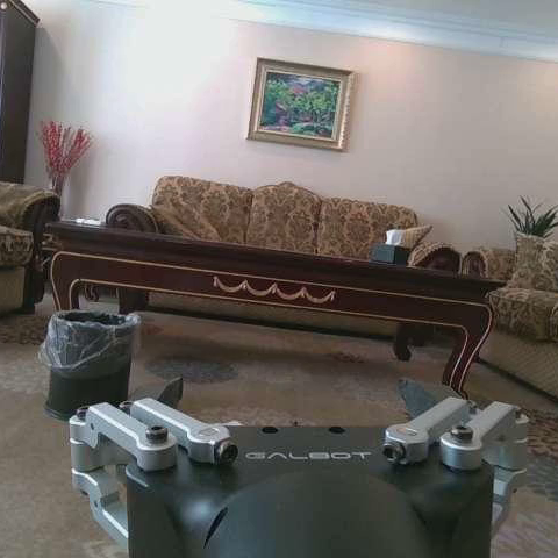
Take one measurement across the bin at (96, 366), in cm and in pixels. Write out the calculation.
True size ≈ 21.0 cm
Edges: (48, 362), (130, 369)
Size in pixels = sqrt((130 - 48)^2 + (369 - 362)^2) = 82 px
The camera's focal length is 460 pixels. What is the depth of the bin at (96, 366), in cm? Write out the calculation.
Distance = focal length * true size / size in pixels = 460 * 21.0 / 82 = 117.8 cm
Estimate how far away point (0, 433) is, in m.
1.07
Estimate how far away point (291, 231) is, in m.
3.39
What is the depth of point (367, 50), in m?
3.60
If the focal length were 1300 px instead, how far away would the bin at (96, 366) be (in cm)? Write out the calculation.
Distance = focal length * true size / size in pixels = 1300 * 21.0 / 82 = 332.9 cm
